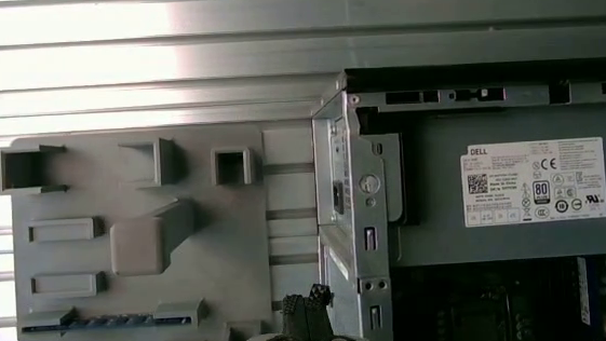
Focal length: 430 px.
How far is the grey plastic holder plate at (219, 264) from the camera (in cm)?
37.0
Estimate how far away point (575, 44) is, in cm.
38.5
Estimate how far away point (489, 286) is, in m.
0.360
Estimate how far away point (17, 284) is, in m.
0.363
